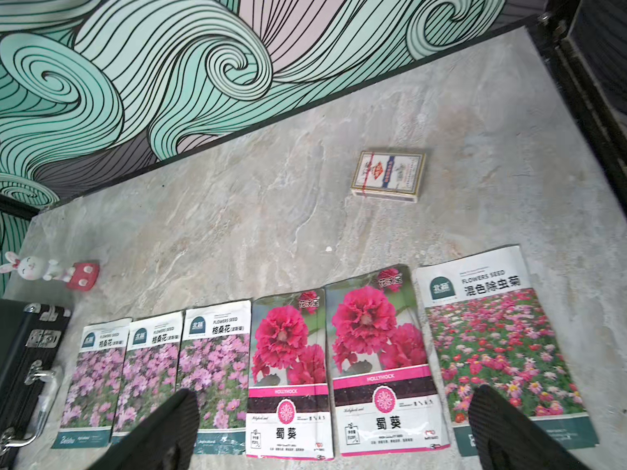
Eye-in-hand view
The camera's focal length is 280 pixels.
Q1. If a function returns true when its first argument is farther from the camera, does `check(the rabbit figurine, the magenta hollyhock packet at (389, 404))` return true? Format: JSON
A1. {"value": "yes"}

Q2. If this photo were flipped horizontally, left to right, would the rabbit figurine be on the right or left side of the magenta hollyhock packet at (389, 404)? Format: JSON
A2. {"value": "right"}

Q3. Suppose you tipped the photo onto its side so its top edge faced right. Which of the rabbit figurine or the magenta hollyhock packet at (389, 404) would sit nearer the left edge? Format: JSON
A3. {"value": "the magenta hollyhock packet"}

Q4. If this image had been mistakenly mirrored left-to-right, on which side of the magenta hollyhock packet at (389, 404) would the rabbit figurine appear, right or left? Format: JSON
A4. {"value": "right"}

